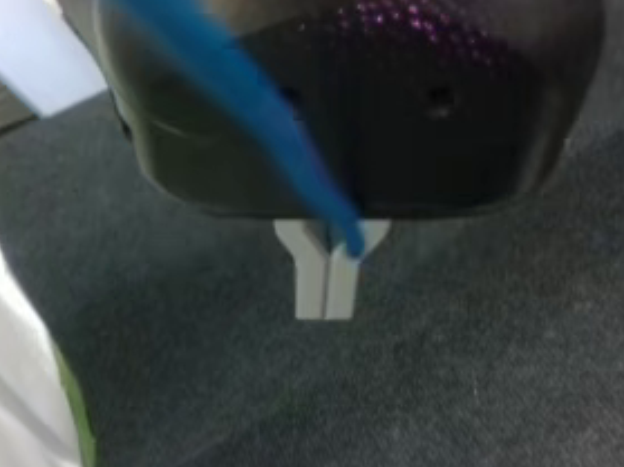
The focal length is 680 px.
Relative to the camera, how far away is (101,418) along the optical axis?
0.696 metres

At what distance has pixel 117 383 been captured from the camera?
0.717m

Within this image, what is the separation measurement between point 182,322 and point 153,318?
36mm

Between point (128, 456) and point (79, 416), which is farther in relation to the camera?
point (79, 416)

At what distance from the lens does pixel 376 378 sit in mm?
515

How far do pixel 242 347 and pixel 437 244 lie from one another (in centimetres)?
21.6

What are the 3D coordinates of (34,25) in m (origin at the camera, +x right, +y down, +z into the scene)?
(-0.434, -0.325, 1.061)

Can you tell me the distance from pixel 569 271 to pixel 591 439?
0.133 meters

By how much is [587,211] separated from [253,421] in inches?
12.54

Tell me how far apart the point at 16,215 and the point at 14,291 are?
0.095m

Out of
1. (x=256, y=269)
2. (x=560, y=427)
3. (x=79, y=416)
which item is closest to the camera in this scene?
(x=560, y=427)

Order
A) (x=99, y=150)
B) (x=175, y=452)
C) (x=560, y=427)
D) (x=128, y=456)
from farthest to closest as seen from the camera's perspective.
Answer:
(x=99, y=150), (x=128, y=456), (x=175, y=452), (x=560, y=427)

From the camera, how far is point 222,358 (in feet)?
2.230

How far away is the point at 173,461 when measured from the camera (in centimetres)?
55.6

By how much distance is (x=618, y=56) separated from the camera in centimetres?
73.3

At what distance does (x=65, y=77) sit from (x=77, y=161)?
31.1cm

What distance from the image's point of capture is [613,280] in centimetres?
51.3

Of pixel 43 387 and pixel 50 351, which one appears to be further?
pixel 50 351

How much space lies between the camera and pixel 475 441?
1.521ft

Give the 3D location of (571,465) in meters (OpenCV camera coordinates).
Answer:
(0.165, 0.149, 0.439)

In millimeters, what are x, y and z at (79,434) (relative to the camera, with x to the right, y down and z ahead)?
(-229, 198, 651)

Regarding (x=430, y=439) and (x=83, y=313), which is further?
(x=83, y=313)

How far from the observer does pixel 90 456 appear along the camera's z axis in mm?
648
